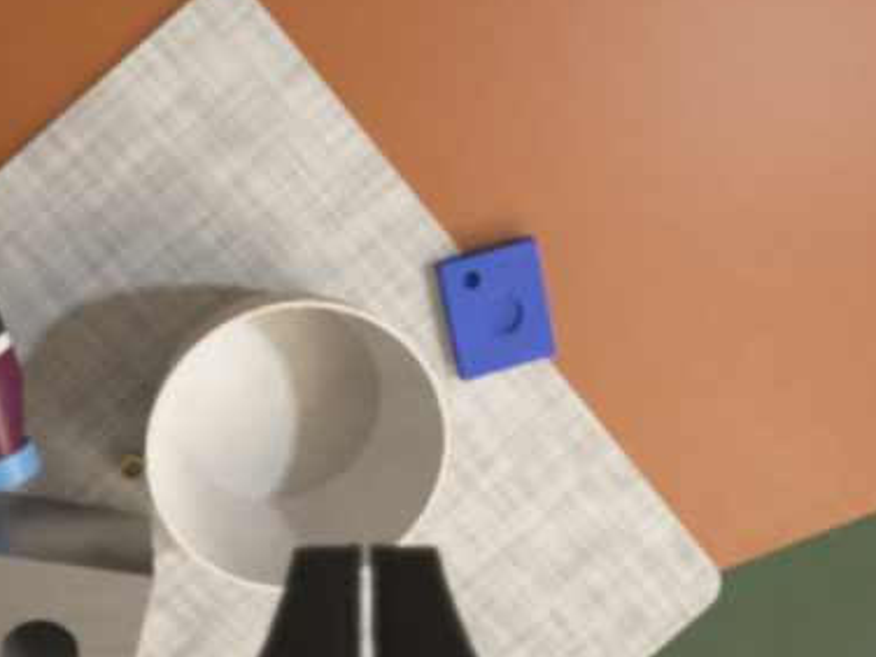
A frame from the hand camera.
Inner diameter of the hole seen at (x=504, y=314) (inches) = 0.8
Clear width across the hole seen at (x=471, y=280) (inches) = 0.4
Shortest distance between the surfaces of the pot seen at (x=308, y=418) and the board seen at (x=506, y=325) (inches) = 1.4
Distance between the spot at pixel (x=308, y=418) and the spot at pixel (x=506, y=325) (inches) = 4.3
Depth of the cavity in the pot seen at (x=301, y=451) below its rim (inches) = 2.8
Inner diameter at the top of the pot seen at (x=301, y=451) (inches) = 5.0
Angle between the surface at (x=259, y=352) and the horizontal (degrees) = 0
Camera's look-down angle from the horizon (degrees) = 69
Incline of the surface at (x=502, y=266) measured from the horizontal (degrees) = 0
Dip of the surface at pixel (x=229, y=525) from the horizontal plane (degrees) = 78
